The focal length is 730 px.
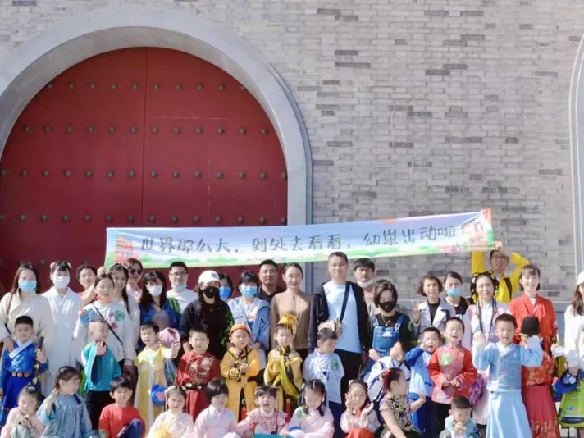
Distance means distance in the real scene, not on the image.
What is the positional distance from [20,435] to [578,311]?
394cm

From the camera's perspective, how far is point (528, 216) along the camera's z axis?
319 inches

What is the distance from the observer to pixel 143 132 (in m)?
8.86

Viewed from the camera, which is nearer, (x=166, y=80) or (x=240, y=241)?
(x=240, y=241)

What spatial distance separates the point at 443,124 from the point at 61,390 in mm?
5148

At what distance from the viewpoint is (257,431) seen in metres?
4.89

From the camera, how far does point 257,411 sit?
4.96m

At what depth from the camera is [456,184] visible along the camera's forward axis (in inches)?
321

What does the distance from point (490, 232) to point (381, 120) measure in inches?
87.9

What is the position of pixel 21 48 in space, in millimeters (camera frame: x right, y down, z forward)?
(-3044, -1917, 8398)

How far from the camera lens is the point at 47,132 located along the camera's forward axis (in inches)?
351

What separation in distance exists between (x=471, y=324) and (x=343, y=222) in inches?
91.4

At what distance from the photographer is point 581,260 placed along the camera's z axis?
26.0 ft

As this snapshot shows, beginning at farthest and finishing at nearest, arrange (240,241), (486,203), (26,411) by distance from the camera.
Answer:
(486,203) → (240,241) → (26,411)

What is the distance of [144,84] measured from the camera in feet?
29.5

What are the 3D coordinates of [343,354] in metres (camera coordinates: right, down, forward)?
(0.38, 1.01, 5.41)

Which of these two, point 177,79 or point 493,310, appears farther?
point 177,79

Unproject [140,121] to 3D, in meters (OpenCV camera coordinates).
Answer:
(-1.82, -1.17, 8.88)

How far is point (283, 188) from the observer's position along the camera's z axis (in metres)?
8.75

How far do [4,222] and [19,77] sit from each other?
1.69 metres

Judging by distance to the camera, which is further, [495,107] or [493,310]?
[495,107]

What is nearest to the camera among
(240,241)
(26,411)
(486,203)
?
(26,411)

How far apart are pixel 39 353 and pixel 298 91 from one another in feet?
14.0
